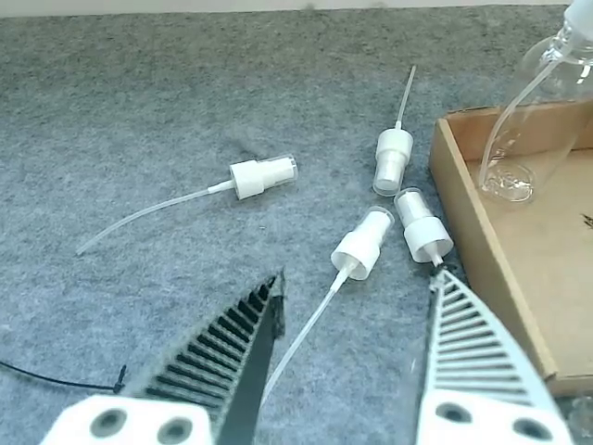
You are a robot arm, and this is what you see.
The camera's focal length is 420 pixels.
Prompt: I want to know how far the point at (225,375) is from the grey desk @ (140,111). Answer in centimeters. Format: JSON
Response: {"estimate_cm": 28.6}

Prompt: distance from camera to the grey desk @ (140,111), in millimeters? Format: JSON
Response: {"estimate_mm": 332}

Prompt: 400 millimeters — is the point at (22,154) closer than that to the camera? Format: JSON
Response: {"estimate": true}

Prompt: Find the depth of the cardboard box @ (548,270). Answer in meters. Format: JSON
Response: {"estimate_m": 0.232}

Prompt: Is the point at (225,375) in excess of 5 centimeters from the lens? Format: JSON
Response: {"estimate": true}

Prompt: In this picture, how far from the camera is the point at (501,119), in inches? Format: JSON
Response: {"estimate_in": 9.0}

